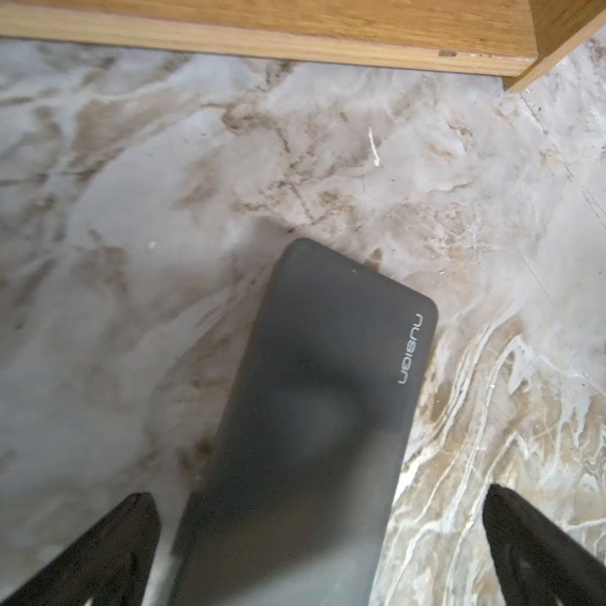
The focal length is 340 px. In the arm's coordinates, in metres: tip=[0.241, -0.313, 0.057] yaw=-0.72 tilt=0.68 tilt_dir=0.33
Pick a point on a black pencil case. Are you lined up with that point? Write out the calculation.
Black pencil case: pixel (314, 399)
Going straight down, the gripper lands at: (297, 482)
Offset right in the image ≈ 0.006 m
Offset up in the image ≈ 0.025 m
Image right, in the arm's axes = (cos(yaw), sin(yaw)) = (cos(-0.72), sin(-0.72)) = (0.752, -0.659)
Image up, in the arm's axes = (-sin(yaw), cos(yaw)) = (0.659, 0.752)
Move = offset right * image right + offset up * image up = 0.006 * (0.752, -0.659) + 0.025 * (0.659, 0.752) = (0.021, 0.015) m
Goal = tip + move = (0.241, -0.313) + (0.021, 0.015) = (0.262, -0.298) m
Length of the move = sqrt(0.021^2 + 0.015^2) = 0.026 m
Lined up (within 0.02 m)? 0.026 >= 0.02, so no
